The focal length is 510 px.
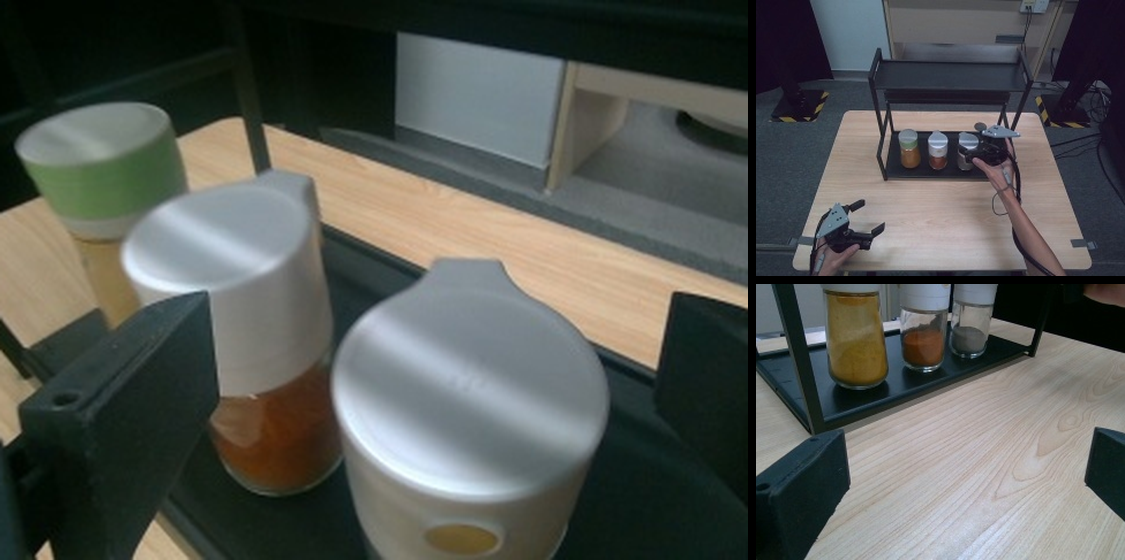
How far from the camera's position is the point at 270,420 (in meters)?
0.182

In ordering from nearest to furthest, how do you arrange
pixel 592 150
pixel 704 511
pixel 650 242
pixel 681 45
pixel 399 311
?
pixel 399 311 < pixel 681 45 < pixel 704 511 < pixel 650 242 < pixel 592 150

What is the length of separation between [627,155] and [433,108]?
0.770 metres

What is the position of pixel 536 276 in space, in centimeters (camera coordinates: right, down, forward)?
(11.8, -0.3, 36.4)

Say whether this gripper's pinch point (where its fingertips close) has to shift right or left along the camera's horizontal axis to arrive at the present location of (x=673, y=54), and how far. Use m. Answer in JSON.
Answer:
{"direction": "right", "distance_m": 0.090}

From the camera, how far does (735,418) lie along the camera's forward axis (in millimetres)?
76

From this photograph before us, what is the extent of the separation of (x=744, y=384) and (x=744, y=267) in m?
1.601

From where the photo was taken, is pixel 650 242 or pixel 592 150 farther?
pixel 592 150

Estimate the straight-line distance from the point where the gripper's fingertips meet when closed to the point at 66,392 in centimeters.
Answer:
7.0

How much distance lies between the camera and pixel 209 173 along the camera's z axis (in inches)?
20.92

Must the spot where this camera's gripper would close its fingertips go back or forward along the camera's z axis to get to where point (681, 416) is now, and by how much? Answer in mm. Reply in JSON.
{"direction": "back", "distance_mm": 23}

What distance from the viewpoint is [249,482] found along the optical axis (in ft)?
0.709

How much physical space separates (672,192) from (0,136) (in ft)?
6.107

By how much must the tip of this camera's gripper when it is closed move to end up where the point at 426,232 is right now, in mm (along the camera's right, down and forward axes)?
(31, -46, 301)

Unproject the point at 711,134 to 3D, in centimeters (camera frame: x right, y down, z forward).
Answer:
(135.5, -58.6, 198.0)

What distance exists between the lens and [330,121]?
1.960 metres

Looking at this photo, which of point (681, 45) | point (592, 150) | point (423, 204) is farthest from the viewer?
point (592, 150)

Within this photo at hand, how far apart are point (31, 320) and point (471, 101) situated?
156.2cm

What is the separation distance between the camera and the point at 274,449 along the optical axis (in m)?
0.194

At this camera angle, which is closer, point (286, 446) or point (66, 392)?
point (66, 392)

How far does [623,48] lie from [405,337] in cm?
14.0

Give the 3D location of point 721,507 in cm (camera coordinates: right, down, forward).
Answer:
(15.2, 10.0, 21.6)

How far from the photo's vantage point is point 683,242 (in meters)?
1.457

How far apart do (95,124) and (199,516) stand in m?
0.170

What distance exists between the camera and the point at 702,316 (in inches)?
3.26

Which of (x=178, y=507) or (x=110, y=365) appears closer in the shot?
(x=110, y=365)

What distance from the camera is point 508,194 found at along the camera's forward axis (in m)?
1.707
